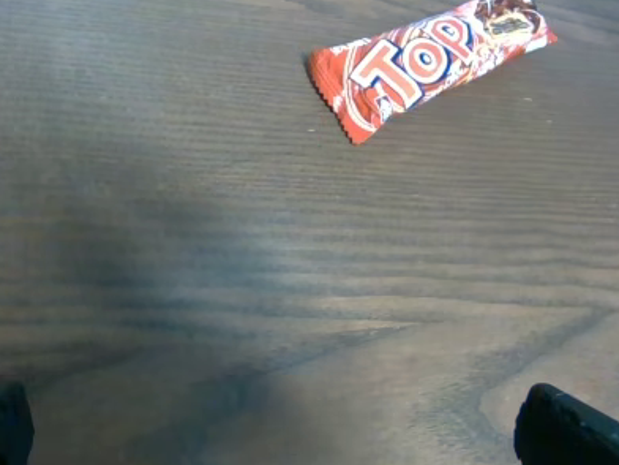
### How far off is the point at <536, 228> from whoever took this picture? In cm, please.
That's 26.6 centimeters.

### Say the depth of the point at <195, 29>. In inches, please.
It's roughly 9.9 inches from the lens.

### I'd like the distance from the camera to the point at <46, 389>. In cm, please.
It's 16.2 centimeters away.

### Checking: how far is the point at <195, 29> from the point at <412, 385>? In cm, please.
roughly 19.5 centimeters

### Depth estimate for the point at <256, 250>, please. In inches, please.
Looks like 8.2 inches.

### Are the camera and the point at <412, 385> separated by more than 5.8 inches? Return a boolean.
true

